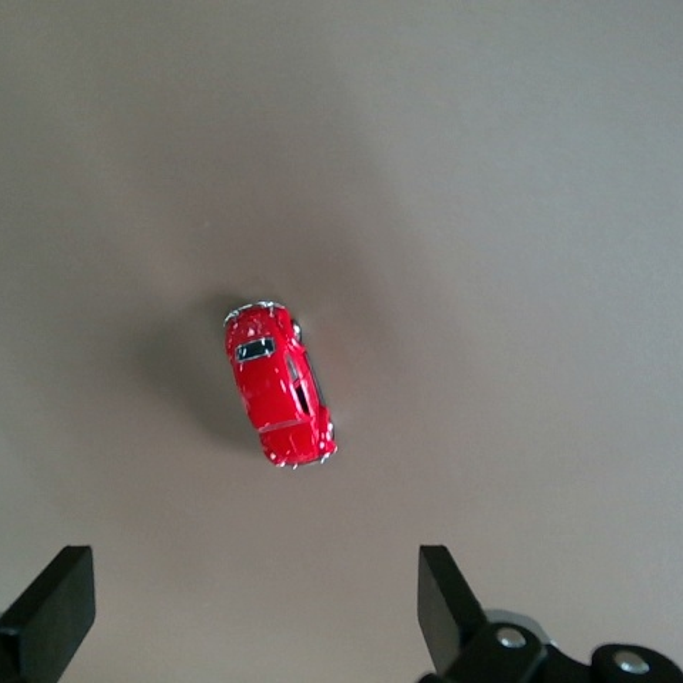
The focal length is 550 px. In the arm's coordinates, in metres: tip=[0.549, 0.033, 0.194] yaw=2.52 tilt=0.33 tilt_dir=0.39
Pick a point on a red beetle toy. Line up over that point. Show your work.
Red beetle toy: at (281, 384)
Going straight down, the gripper lands at: (332, 332)
Gap right in the image ≈ -0.024 m
Gap up in the image ≈ -0.016 m
Image right, in the arm's axes = (cos(yaw), sin(yaw)) = (cos(2.52), sin(2.52)) = (-0.813, 0.582)
Image up, in the arm's axes = (-sin(yaw), cos(yaw)) = (-0.582, -0.813)
Move = gap right * image right + gap up * image up = -0.024 * (-0.813, 0.582) + (-0.016) * (-0.582, -0.813) = (0.029, -0.001) m
Target = tip + move = (0.549, 0.033) + (0.029, -0.001) = (0.578, 0.032) m
Length of the move = sqrt(0.029^2 + (-0.001)^2) = 0.029 m
Lined up to begin with (within 0.02 m)? 0.029 >= 0.02, so no
